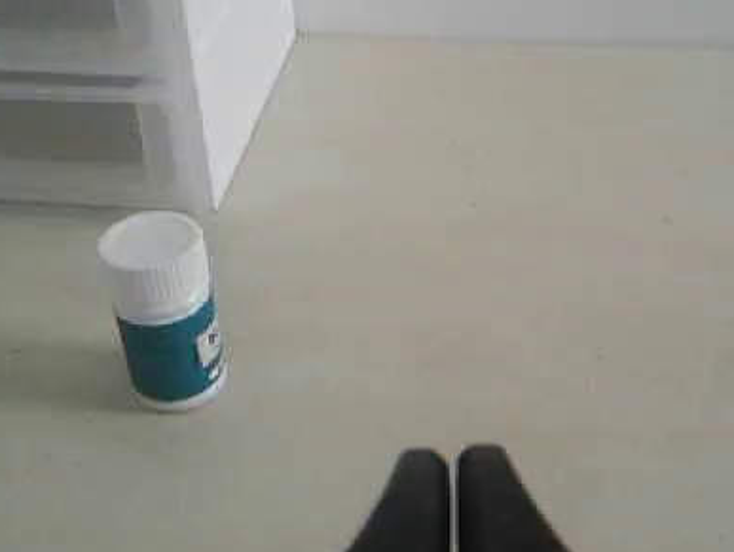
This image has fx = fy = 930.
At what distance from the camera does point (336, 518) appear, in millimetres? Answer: 338mm
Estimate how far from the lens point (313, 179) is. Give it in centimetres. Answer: 52.7cm
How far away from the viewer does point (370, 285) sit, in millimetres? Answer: 446mm
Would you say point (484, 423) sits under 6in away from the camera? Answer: no
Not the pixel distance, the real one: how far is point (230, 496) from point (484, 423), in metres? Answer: 0.100m
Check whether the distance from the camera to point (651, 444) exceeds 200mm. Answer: yes
